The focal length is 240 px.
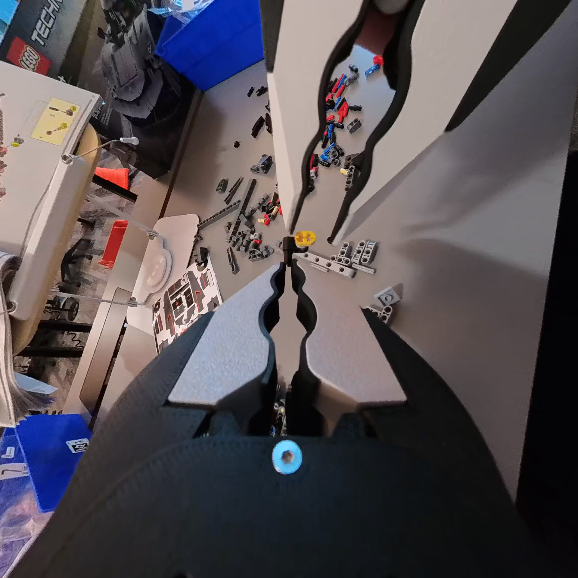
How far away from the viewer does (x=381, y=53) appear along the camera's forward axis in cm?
12.2

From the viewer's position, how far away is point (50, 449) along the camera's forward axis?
1.251 feet

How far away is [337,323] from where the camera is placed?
89 mm

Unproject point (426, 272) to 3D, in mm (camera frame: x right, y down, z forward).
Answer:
(117, -14, 207)

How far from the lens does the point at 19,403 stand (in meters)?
0.310

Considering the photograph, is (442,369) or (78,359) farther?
(78,359)

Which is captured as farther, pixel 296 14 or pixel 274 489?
pixel 296 14

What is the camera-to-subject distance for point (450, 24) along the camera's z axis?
0.074 metres

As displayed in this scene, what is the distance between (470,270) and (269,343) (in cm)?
18.7

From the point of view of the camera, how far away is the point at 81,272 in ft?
10.308

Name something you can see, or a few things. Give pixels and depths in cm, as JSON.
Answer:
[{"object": "grey table", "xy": [453, 203], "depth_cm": 20.8}, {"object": "sticker sheet", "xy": [184, 300], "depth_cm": 39.3}, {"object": "blue bin", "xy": [212, 53], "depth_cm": 44.3}, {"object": "small yellow bush", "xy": [305, 237], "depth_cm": 13.3}, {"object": "thin black Lego pin", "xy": [287, 248], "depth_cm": 13.9}]

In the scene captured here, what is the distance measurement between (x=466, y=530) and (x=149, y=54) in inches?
29.50

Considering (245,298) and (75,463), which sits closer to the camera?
(245,298)

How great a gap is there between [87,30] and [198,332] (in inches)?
25.26

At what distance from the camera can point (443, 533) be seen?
0.131 ft

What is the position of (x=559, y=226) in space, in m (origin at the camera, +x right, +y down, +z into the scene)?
(0.188, -0.044, 0.168)

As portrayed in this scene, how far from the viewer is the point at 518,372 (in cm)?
16.2

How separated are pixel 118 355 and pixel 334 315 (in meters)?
0.540
